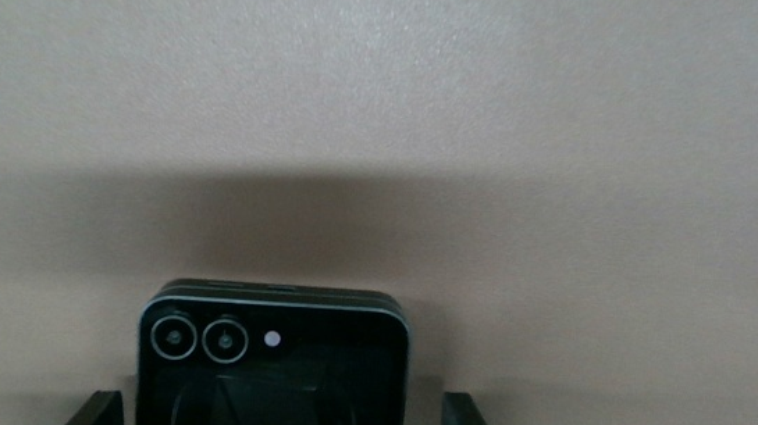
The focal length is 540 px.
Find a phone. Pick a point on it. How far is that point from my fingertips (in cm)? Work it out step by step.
Where the fingertips would meet: pixel (283, 405), depth: about 16.4 cm
Phone: pixel (271, 384), depth: about 13.2 cm
Ahead = object depth - fingertip depth = 13.2 - 16.4 = -3.2 cm
Right of the fingertips: about -0.1 cm
Down from the fingertips: about -1.7 cm
Distance = sqrt(ahead^2 + right^2 + down^2) = sqrt((-3.2)^2 + (-0.1)^2 + (-1.7)^2) = 3.6 cm
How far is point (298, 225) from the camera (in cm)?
14.7
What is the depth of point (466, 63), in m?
0.141
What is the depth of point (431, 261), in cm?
15.0
